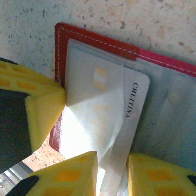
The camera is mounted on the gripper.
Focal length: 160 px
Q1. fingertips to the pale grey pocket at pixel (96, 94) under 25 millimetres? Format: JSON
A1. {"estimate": false}

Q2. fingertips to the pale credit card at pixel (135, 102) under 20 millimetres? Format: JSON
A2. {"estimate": false}

